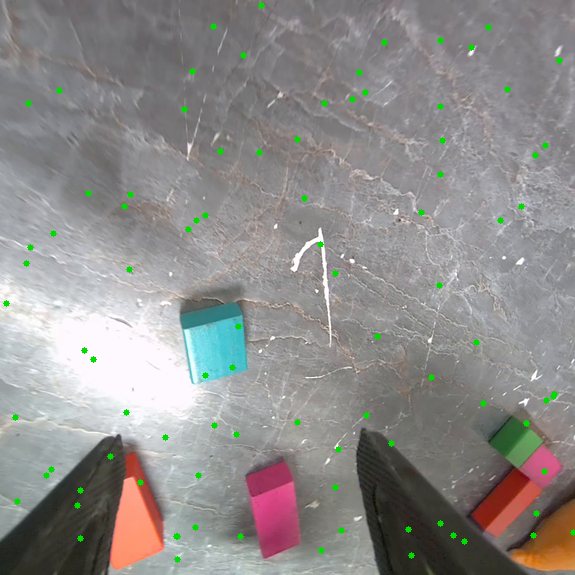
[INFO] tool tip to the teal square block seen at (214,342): 63mm.
